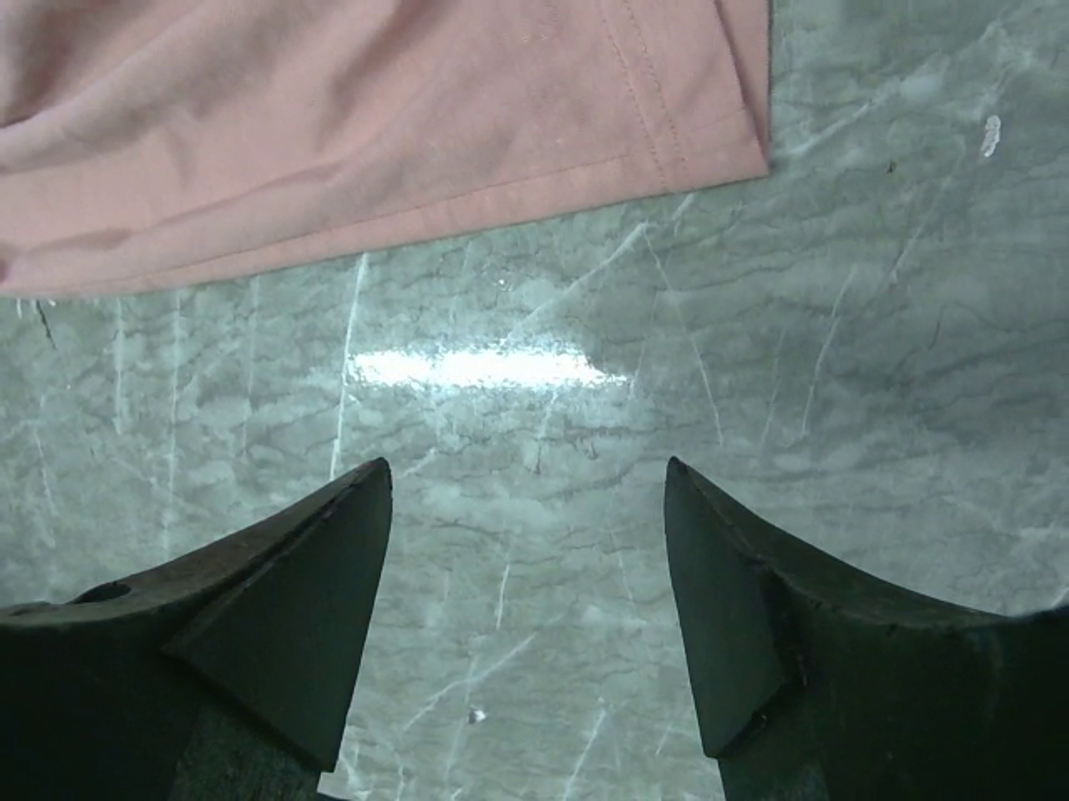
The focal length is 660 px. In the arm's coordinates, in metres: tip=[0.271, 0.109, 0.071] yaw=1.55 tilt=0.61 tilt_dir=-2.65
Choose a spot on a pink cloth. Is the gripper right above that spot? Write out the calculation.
Pink cloth: at (191, 141)
Spot straight below the gripper: (598, 391)
Offset right in the image ≈ -0.143 m
Offset up in the image ≈ 0.075 m
Image right, in the arm's axes = (cos(yaw), sin(yaw)) = (cos(1.55), sin(1.55)) = (0.021, 1.000)
Image up, in the arm's axes = (-sin(yaw), cos(yaw)) = (-1.000, 0.021)
Move = offset right · image right + offset up · image up = -0.143 · (0.021, 1.000) + 0.075 · (-1.000, 0.021) = (-0.078, -0.141) m
Target = tip + move = (0.271, 0.109) + (-0.078, -0.141) = (0.193, -0.032) m
Length of the move = √((-0.078)² + (-0.141)²) = 0.161 m
Lined up (within 0.02 m)? 0.161 ≥ 0.02, so no
